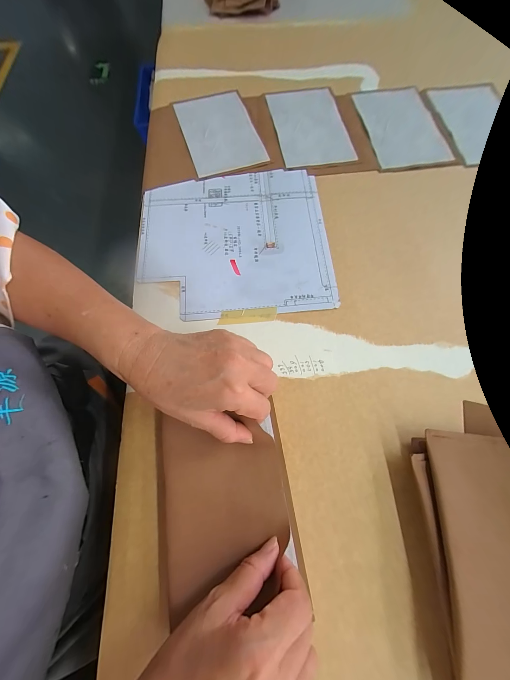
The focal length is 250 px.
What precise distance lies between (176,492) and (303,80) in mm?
644

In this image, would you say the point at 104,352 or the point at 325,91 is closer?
the point at 104,352

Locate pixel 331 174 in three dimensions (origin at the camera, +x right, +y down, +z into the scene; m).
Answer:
(0.113, -0.245, 0.375)

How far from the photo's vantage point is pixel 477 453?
0.764 ft

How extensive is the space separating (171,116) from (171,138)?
1.32 inches

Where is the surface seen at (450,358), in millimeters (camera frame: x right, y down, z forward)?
(216, 21, 280)

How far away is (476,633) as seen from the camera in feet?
0.625

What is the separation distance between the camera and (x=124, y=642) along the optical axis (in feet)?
0.665

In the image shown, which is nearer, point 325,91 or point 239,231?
point 239,231

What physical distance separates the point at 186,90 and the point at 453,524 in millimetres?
742

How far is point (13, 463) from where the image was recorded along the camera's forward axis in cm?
17.3

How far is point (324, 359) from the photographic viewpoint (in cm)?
28.2

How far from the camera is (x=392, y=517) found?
0.233 metres

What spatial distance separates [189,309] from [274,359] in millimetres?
118

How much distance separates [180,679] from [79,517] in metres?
0.122

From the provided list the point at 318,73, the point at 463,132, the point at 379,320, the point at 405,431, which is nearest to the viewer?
the point at 405,431

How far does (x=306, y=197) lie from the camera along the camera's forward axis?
1.169ft

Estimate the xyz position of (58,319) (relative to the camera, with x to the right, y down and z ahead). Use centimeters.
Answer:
(-16.8, -1.8, 21.6)

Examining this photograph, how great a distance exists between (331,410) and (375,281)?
170 mm

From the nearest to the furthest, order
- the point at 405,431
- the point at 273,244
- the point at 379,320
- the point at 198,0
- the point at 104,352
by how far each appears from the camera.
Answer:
1. the point at 104,352
2. the point at 405,431
3. the point at 379,320
4. the point at 273,244
5. the point at 198,0

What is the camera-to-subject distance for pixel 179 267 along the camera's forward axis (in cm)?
32.1

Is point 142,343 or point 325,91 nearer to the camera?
point 142,343

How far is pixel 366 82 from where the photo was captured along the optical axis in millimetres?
437
